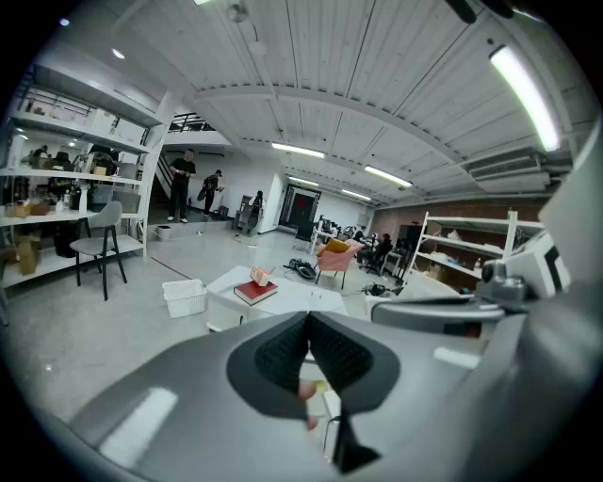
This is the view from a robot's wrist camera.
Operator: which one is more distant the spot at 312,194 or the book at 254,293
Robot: Looks like the spot at 312,194.
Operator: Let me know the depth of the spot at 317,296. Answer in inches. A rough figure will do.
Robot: Somewhere near 44 in.
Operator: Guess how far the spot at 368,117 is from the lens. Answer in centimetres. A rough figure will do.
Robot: The camera is 155 cm from the spot at 368,117.
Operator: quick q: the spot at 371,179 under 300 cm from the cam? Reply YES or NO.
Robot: NO
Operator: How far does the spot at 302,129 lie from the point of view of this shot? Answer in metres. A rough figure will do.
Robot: It's about 2.59 m away.
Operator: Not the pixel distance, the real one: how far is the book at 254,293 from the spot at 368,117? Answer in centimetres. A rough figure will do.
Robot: I get 252 cm.
